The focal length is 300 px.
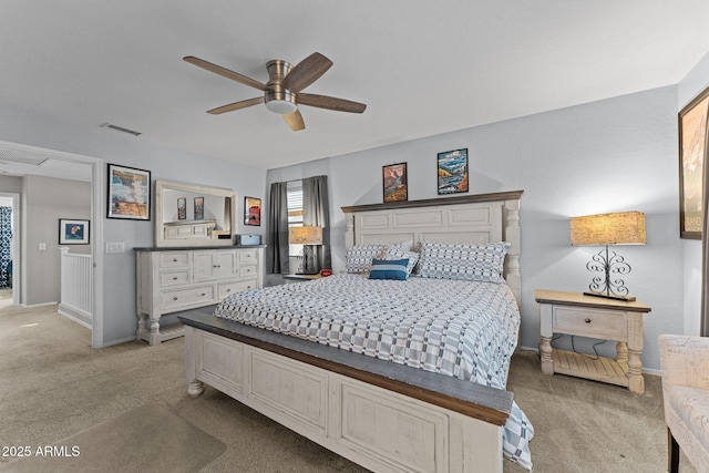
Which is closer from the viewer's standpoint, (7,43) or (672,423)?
(672,423)

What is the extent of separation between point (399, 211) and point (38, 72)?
3.47 meters

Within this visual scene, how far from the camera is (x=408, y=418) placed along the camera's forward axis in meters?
1.27

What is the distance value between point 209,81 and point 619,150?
3638mm

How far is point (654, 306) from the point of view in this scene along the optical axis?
2590 mm

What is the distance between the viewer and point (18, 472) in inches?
60.5

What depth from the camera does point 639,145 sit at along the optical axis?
104 inches

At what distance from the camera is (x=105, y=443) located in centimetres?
175

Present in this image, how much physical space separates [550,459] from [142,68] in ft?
11.8

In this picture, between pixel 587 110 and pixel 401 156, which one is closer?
pixel 587 110

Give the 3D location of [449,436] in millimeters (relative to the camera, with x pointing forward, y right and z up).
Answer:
(1170, 374, -792)

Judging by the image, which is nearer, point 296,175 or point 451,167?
point 451,167

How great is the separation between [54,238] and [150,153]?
3762mm

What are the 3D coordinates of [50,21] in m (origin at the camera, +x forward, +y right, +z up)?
(1.70, -1.75, 1.23)

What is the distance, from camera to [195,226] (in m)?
4.24

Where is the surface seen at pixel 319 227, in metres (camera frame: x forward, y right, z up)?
(4.41, -0.52, 0.13)

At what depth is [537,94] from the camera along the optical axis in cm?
266

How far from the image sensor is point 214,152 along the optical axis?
4.25 metres

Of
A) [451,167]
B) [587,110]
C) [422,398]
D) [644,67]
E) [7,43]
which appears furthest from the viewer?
[451,167]

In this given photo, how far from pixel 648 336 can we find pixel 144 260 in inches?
205

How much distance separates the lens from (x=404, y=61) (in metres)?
2.14

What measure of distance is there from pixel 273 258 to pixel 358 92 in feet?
11.1

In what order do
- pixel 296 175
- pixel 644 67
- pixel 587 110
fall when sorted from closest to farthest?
pixel 644 67 → pixel 587 110 → pixel 296 175
